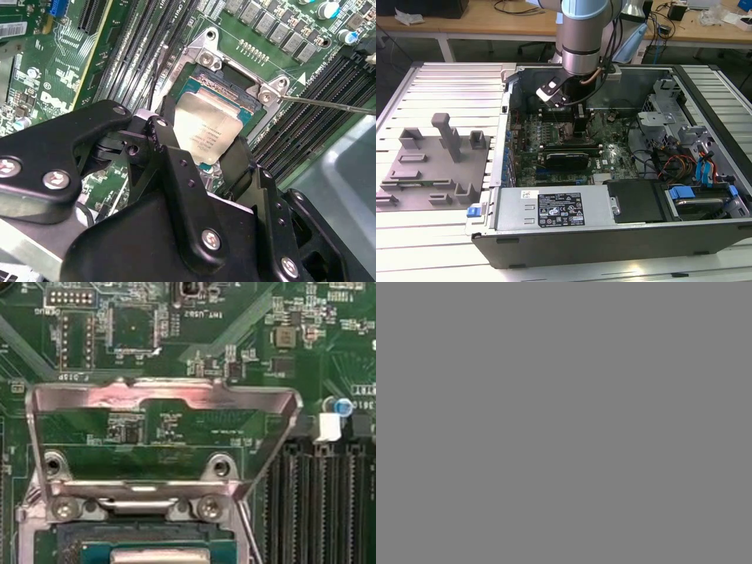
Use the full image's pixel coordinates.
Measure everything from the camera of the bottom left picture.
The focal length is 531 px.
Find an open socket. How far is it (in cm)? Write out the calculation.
Location: (68, 535)
Opposite edges: (19, 508), (248, 508)
Span in pixels = 248 - 19 = 229 px
Real span ≈ 7.6 cm
Depth = focal length * real span / span in pixels = 531 * 7.6 / 229 = 17.6 cm
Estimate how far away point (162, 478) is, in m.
0.177
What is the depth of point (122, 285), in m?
0.177
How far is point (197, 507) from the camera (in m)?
0.173
